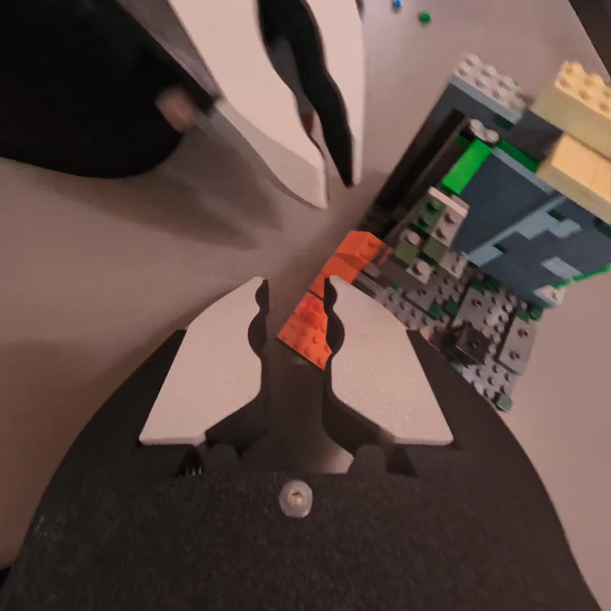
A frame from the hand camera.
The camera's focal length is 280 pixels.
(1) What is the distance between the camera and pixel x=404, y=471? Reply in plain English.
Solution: I'd estimate 6.3 centimeters.
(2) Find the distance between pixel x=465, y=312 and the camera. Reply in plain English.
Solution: 18.0 centimeters.
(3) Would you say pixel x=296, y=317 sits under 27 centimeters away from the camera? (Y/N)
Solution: Y
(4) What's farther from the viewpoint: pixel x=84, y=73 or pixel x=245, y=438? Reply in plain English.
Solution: Pixel x=84, y=73 is further away.
